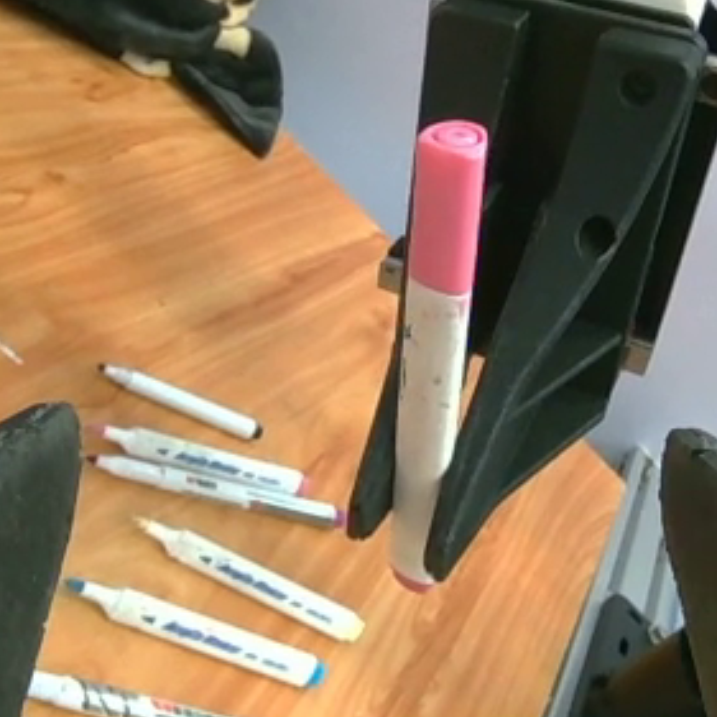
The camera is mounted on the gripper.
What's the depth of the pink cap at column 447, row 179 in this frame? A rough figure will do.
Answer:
7 inches.
